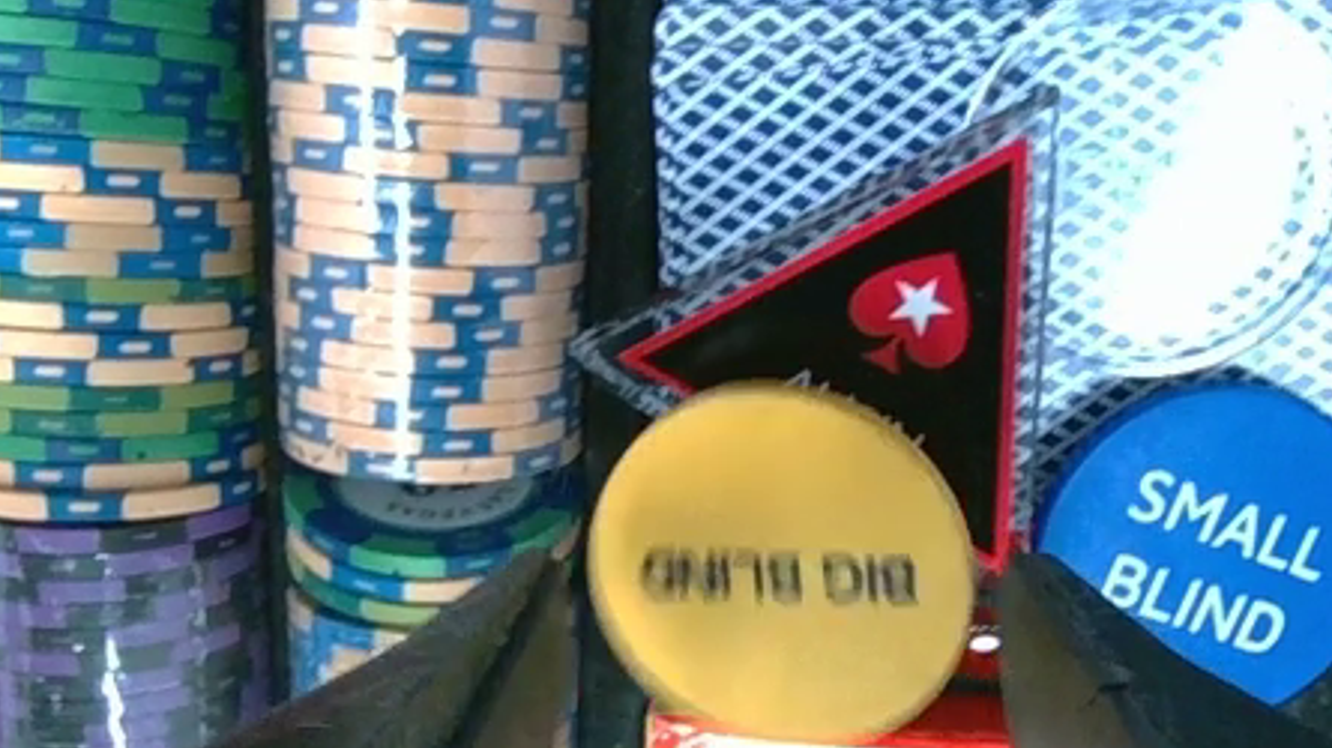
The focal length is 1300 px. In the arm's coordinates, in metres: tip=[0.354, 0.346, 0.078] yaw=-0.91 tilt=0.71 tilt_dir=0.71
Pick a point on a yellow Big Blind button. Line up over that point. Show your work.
Yellow Big Blind button: pixel (782, 552)
Going straight down, the gripper lands at: (791, 565)
Offset right in the image ~ 0.000 m
Offset up in the image ~ 0.001 m
Image right, in the arm's axes = (cos(yaw), sin(yaw)) = (cos(-0.91), sin(-0.91)) = (0.614, -0.790)
Image up, in the arm's axes = (-sin(yaw), cos(yaw)) = (0.790, 0.614)
Move = offset right * image right + offset up * image up = 0.000 * (0.614, -0.790) + 0.001 * (0.790, 0.614) = (0.001, 0.001) m
New position = tip + move = (0.354, 0.346) + (0.001, 0.001) = (0.355, 0.347) m
Length of the move = sqrt(0.001**2 + 0.001**2) = 0.001 m
Lined up to begin with (within 0.02 m)? 0.001 < 0.02, so yes
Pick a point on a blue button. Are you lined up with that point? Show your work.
Blue button: pixel (1216, 519)
Going straight down, the gripper lands at: (791, 565)
Offset right in the image ~ 0.055 m
Offset up in the image ~ 0.000 m
Image right, in the arm's axes = (cos(yaw), sin(yaw)) = (cos(-0.91), sin(-0.91)) = (0.614, -0.790)
Image up, in the arm's axes = (-sin(yaw), cos(yaw)) = (0.790, 0.614)
Move = offset right * image right + offset up * image up = 0.055 * (0.614, -0.790) + 0.000 * (0.790, 0.614) = (0.034, -0.043) m
New position = tip + move = (0.354, 0.346) + (0.034, -0.043) = (0.388, 0.303) m
Length of the move = sqrt(0.034**2 + (-0.043)**2) = 0.055 m
Lined up (within 0.02 m)? 0.055 >= 0.02, so no
